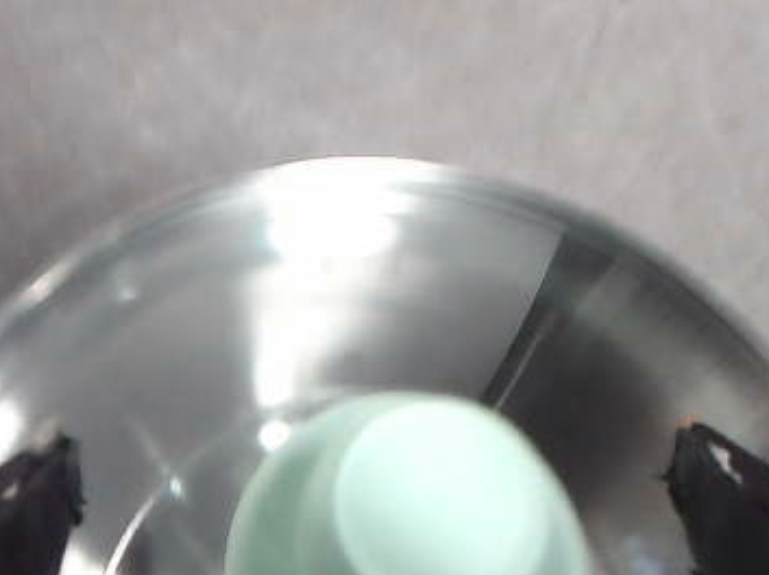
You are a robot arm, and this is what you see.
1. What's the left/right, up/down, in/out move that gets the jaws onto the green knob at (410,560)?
0.3 centimetres right / 0.6 centimetres down / 1.2 centimetres back
